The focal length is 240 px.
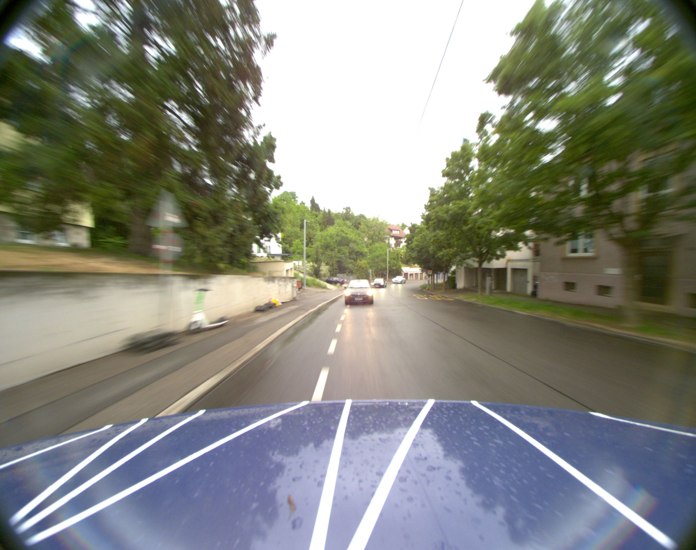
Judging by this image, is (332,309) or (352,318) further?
(332,309)

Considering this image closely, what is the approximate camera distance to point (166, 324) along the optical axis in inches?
228

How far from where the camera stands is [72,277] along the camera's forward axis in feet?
17.2

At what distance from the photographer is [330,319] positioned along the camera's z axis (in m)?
9.91

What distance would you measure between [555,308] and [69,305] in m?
16.0

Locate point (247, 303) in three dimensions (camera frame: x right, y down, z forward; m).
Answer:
(-4.14, 1.05, 9.92)

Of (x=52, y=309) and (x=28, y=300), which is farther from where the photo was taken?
(x=52, y=309)

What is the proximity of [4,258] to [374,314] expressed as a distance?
1036 centimetres

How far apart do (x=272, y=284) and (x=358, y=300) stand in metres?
5.02

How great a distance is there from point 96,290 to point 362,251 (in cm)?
5222

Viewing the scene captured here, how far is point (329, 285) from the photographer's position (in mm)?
34700

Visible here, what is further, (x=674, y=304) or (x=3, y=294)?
(x=674, y=304)

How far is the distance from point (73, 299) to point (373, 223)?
74.9 meters

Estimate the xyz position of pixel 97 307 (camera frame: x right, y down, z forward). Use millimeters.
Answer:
(-4376, 512, 4242)

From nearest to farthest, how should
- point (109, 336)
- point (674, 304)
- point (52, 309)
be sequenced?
point (52, 309), point (109, 336), point (674, 304)

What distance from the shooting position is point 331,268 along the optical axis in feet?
147

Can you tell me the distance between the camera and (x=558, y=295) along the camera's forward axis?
560 inches

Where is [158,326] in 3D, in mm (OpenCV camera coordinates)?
(-3914, 992, 5003)

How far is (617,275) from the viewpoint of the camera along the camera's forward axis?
11.1 m

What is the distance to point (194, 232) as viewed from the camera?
7.40m

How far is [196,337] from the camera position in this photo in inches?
246

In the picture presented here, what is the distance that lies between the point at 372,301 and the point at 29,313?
42.7 feet

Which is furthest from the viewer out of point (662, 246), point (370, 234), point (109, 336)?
point (370, 234)
